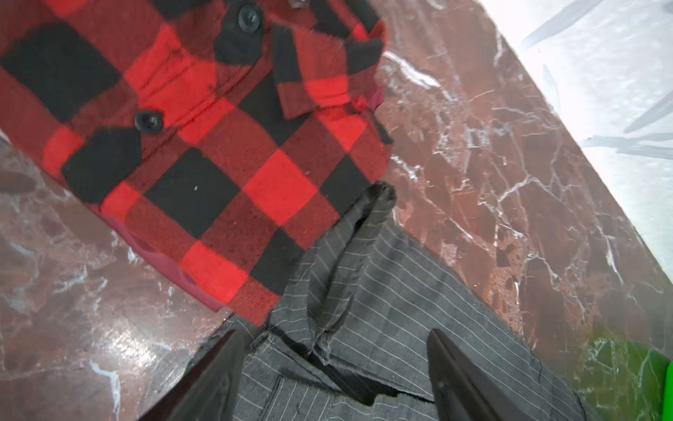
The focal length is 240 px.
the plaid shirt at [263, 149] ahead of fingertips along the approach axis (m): 0.095
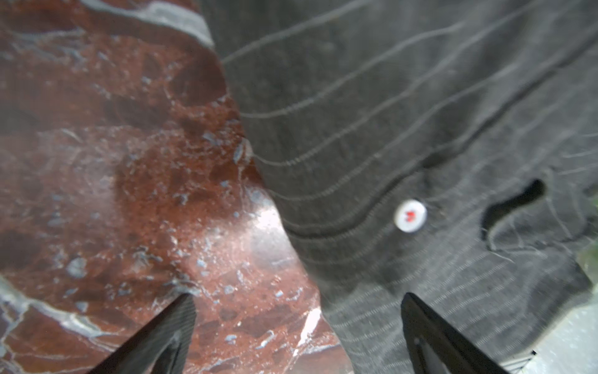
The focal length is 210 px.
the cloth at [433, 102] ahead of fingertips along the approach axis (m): 0.011
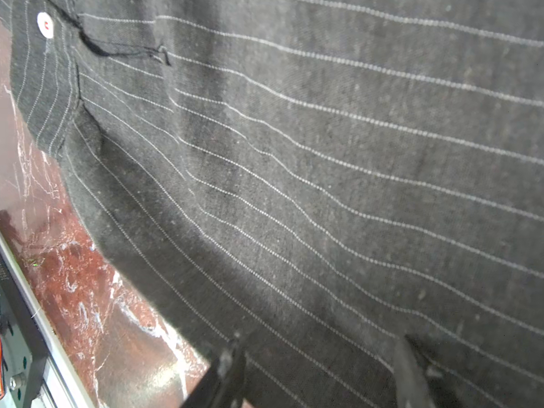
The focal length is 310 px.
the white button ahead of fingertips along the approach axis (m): 0.126
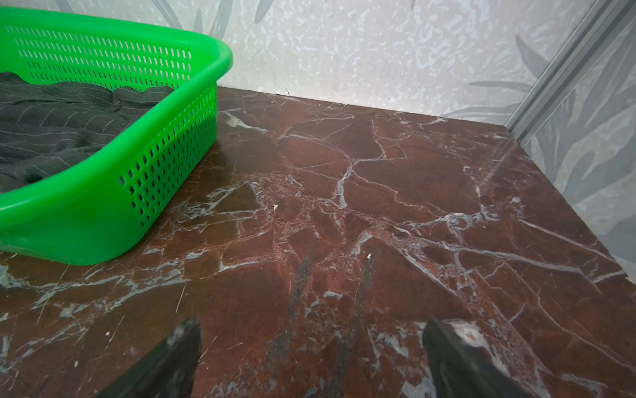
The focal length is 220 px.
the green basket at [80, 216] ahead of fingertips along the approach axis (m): 0.056
